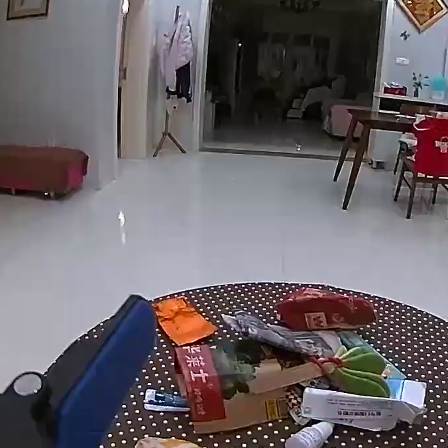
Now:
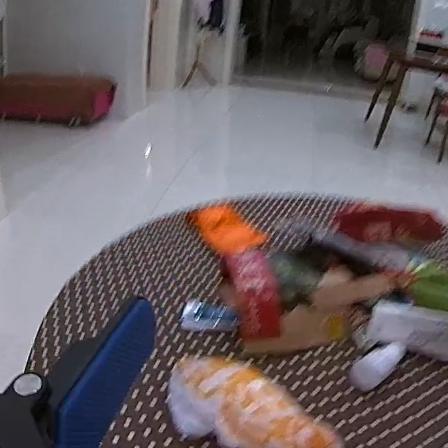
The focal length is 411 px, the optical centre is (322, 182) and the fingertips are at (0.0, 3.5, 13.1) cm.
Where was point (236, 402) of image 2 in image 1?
out of view
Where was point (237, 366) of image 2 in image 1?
[185, 444]
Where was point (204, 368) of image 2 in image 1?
[159, 447]
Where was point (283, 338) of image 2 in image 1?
[227, 419]
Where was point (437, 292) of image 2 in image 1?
[361, 375]
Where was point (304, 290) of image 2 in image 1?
[242, 379]
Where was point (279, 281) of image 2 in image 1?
[219, 372]
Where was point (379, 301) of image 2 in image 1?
[308, 386]
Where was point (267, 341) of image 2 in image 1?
[213, 422]
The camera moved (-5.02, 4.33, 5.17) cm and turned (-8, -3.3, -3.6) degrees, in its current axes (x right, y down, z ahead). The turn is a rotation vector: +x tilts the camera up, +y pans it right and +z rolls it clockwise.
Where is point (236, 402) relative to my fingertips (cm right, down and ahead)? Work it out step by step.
Same point in image 1: out of view, so can't triangulate
Depth by eye ≈ 23.0 cm
Right of the camera ≈ -5.4 cm
Down from the camera ≈ 14.0 cm
Offset = (right, down, depth) - fingertips = (-5.4, 14.0, 23.0) - (0.0, 3.5, 13.1) = (-5.4, 10.5, 9.9) cm
Would closing now pinch that exact spot? no
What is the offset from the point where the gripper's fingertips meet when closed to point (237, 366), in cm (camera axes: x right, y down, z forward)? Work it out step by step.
Same point in image 1: (185, 444)
Lens distortion: too large to triangulate
Depth by eye ≈ 26.4 cm
Right of the camera ≈ -5.9 cm
Down from the camera ≈ 12.9 cm
Offset = (right, down, depth) - fingertips = (-5.9, 12.9, 26.4) - (0.0, 3.5, 13.1) = (-5.9, 9.4, 13.3) cm
Would closing now pinch that exact spot? no
